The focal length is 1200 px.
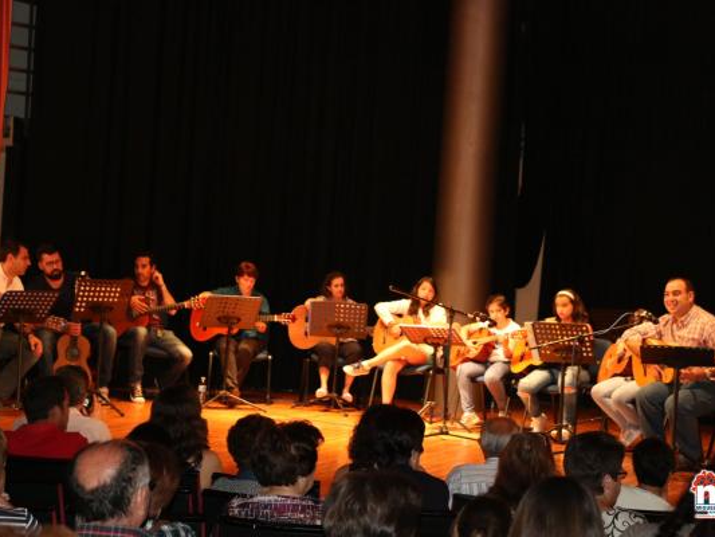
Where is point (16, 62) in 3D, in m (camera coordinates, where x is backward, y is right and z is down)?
(-11.22, -3.19, -1.93)

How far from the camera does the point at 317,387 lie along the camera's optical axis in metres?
11.5

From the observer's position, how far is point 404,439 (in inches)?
164

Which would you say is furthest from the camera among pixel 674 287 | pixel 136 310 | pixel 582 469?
pixel 136 310

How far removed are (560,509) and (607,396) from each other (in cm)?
602

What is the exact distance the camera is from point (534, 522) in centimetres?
259

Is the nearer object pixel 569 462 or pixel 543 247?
pixel 569 462

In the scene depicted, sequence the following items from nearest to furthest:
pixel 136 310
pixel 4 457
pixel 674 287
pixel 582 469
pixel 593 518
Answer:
pixel 593 518 < pixel 4 457 < pixel 582 469 < pixel 674 287 < pixel 136 310

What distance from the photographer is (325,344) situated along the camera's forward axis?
10.5m

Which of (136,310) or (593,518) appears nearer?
(593,518)

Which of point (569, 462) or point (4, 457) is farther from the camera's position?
point (569, 462)

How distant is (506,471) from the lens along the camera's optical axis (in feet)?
12.8

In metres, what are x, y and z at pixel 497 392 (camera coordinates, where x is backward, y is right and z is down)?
(-9.43, 1.10, 0.98)

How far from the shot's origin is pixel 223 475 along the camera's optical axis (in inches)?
166

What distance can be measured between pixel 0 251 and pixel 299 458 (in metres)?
6.03

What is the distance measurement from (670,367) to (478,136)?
3618 mm

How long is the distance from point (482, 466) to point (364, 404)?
20.9 ft

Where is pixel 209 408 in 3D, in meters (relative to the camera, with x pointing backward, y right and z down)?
(-9.82, -1.21, 1.15)

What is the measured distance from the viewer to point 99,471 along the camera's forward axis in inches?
109

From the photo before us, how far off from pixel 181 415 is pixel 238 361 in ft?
19.4

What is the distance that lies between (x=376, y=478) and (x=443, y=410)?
6.95m

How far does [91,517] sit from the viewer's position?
2.77m

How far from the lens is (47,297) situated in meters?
8.41
